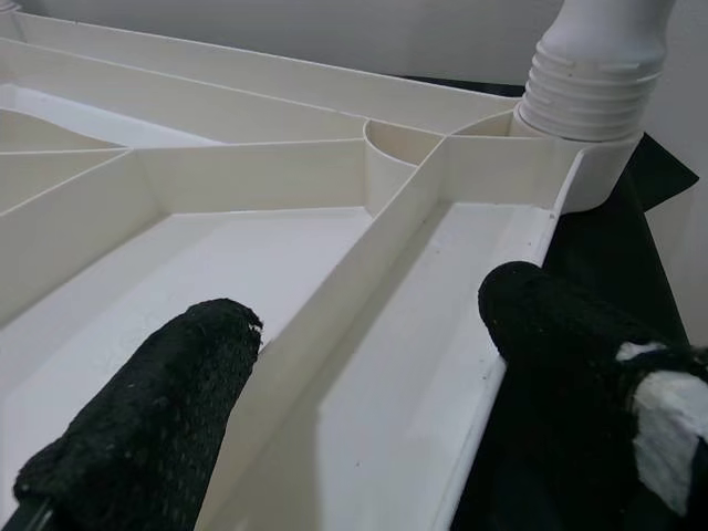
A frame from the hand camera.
Which is further off, pixel column 190, row 50 or pixel column 435, row 214? Tell me briefly.
Farther: pixel column 190, row 50

From where this photo was taken, how far away is pixel column 439, row 459? Tell me briefly.
11.3 cm, roughly.

Give the depth of pixel column 479, row 96 relative to the camera. Tell me briefly.
It's about 23.1 cm away.

Pixel column 329, row 122 vs pixel column 137, row 246, which is nearer the lens? Tell me briefly.
pixel column 137, row 246

What's the depth to pixel column 60, row 469? Tell me briefly.
It's about 5.2 cm away.

If I drew a straight line from pixel column 435, row 214 to pixel column 479, row 96, how long would it be? Tell me briefly.
Estimated: 7.6 cm.

